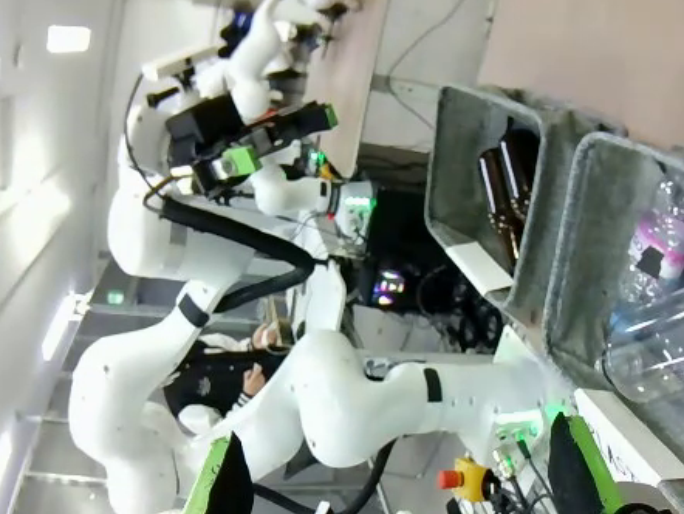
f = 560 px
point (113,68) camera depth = 397 centimeters.
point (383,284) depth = 221 centimeters.
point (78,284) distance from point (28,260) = 96 centimeters.
